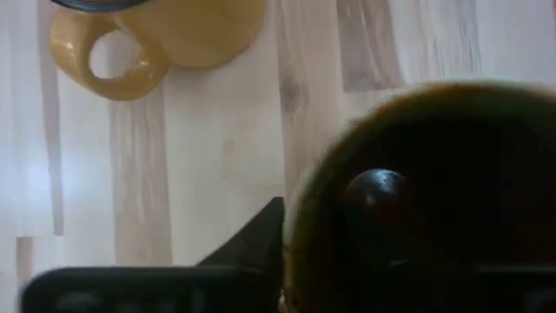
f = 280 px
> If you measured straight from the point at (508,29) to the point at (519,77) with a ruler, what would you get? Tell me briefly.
roughly 32 millimetres
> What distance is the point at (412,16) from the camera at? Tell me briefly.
188 millimetres or so.
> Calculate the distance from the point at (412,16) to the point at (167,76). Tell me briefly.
That's roughly 179 millimetres.
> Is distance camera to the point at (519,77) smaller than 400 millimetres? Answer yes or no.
Yes.
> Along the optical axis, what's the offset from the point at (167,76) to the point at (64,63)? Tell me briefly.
My estimate is -66 millimetres.
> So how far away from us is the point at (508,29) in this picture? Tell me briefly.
179 millimetres.
